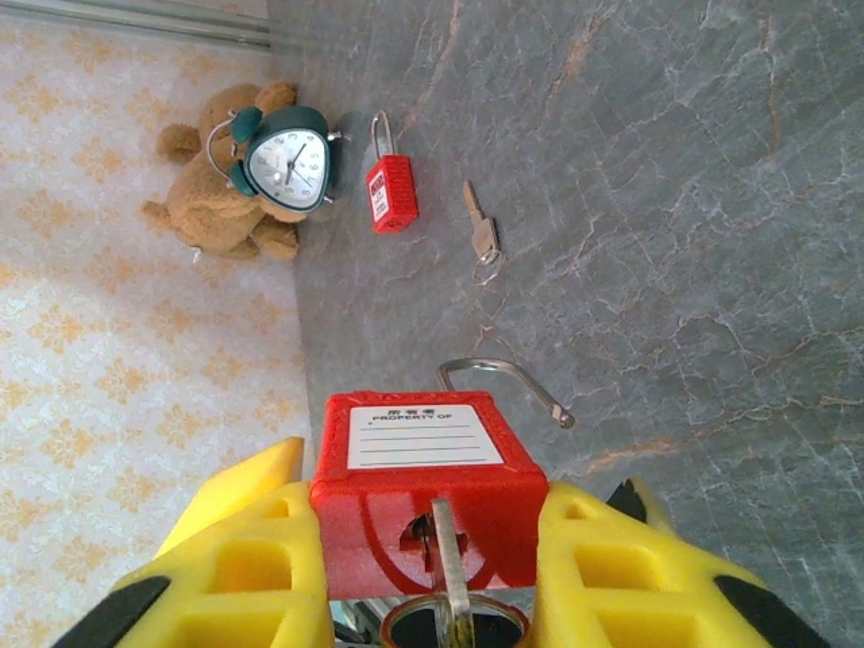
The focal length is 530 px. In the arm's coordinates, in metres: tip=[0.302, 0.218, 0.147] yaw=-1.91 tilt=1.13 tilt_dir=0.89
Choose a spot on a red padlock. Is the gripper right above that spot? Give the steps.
Red padlock: pixel (425, 461)
Where the gripper would land: (839, 412)
Error right in the picture ≈ 0.001 m
Error up in the picture ≈ 0.012 m, after correcting for the viewing angle (in raw pixels, the point is below the landing spot)
Picture right, in the arm's axes = (cos(yaw), sin(yaw)) = (cos(-1.91), sin(-1.91)) = (-0.333, -0.943)
Picture up, in the arm's axes = (-sin(yaw), cos(yaw)) = (0.943, -0.333)
Move = error right · picture right + error up · picture up = 0.001 · (-0.333, -0.943) + 0.012 · (0.943, -0.333) = (0.011, -0.005) m
Goal = tip + move = (0.302, 0.218) + (0.011, -0.005) = (0.313, 0.213) m
Distance to move = √(0.011² + (-0.005)²) = 0.012 m
Lined up (within 0.02 m)? 0.012 < 0.02, so yes
